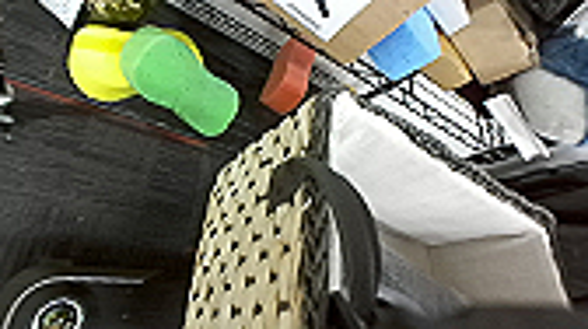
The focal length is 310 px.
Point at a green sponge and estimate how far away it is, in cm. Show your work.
Pixel: (166, 75)
Opposite edges: (131, 39), (226, 127)
Span in pixels = sqrt((226 - 131)^2 + (127 - 39)^2) = 129 px
Real span: about 22.8 cm
Distance from the camera = focal length * real span / span in pixels = 310 * 22.8 / 129 = 54.8 cm
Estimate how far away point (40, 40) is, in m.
0.646
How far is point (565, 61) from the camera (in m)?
0.498
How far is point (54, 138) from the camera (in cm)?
62.0
